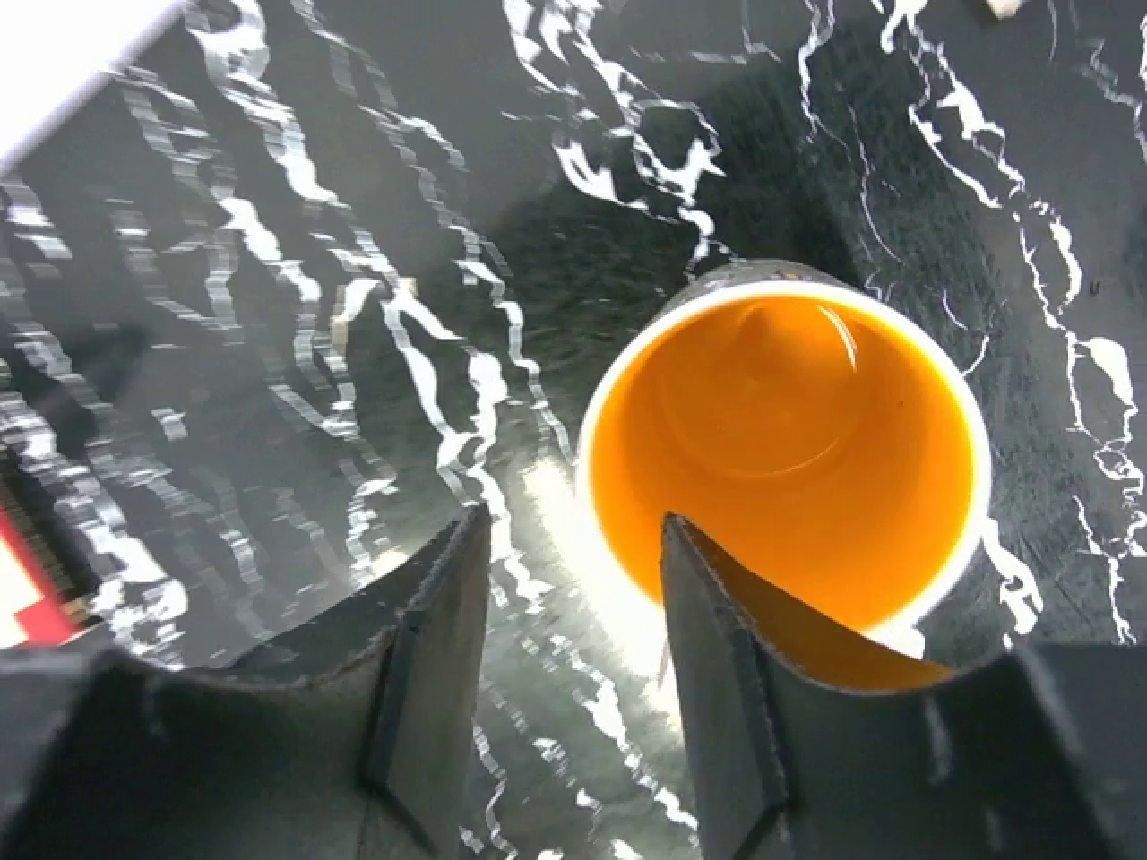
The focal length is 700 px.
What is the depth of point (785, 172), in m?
0.242
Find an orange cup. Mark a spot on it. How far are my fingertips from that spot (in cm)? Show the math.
Where the fingertips would meet: at (572, 529), depth ≈ 14.9 cm
Orange cup: at (785, 412), depth ≈ 26.0 cm
Ahead = object depth - fingertip depth = 26.0 - 14.9 = 11.1 cm
Right of the fingertips ≈ 7.8 cm
Down from the fingertips ≈ -2.9 cm
Distance = √(ahead² + right² + down²) = √(11.1² + 7.8² + (-2.9)²) = 13.9 cm
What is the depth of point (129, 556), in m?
0.354
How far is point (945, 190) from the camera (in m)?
0.234
